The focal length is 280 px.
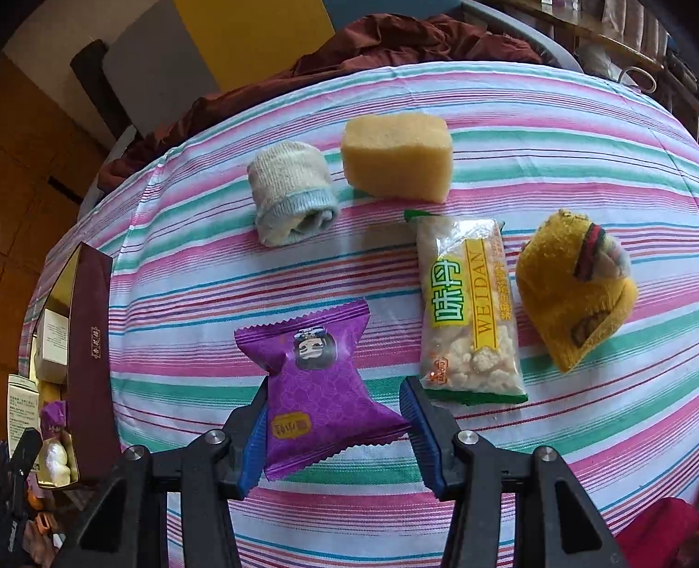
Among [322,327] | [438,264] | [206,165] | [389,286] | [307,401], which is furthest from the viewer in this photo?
[206,165]

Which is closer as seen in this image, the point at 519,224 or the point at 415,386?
the point at 415,386

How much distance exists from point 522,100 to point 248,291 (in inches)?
12.36

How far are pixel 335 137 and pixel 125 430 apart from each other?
0.325 m

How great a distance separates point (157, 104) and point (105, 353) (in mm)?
909

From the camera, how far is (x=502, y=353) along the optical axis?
11.3cm

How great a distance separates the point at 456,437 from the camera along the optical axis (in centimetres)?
7.0

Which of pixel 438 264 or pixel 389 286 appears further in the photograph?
pixel 389 286

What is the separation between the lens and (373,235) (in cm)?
18.0

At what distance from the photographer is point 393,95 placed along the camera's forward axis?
241 mm

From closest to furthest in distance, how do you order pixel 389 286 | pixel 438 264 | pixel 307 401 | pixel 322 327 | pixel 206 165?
pixel 307 401
pixel 322 327
pixel 438 264
pixel 389 286
pixel 206 165

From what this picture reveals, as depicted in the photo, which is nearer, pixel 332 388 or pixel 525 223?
pixel 332 388

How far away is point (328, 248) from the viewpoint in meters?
0.184

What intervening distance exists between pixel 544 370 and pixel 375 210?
14.4cm

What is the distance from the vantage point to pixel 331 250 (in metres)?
0.183

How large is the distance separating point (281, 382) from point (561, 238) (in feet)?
0.441

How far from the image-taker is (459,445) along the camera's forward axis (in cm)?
6.7

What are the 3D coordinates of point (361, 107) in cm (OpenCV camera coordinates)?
(1.3, -17.7, 24.3)

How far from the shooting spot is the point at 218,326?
18.2 centimetres

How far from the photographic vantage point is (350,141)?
148 millimetres

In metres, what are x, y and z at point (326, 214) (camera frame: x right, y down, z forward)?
(-0.014, -0.043, 0.170)

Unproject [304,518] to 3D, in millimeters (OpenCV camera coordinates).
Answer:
(-24, 129, 116)

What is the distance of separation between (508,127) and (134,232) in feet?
1.377
